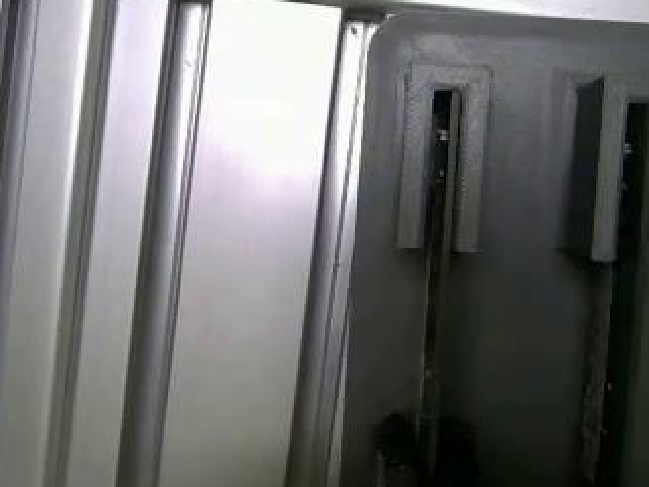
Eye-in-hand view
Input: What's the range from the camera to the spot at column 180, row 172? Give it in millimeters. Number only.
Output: 181
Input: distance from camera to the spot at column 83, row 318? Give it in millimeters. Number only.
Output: 184
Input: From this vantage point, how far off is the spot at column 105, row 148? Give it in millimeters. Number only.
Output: 180
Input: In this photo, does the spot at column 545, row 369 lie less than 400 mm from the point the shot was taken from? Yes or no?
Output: yes
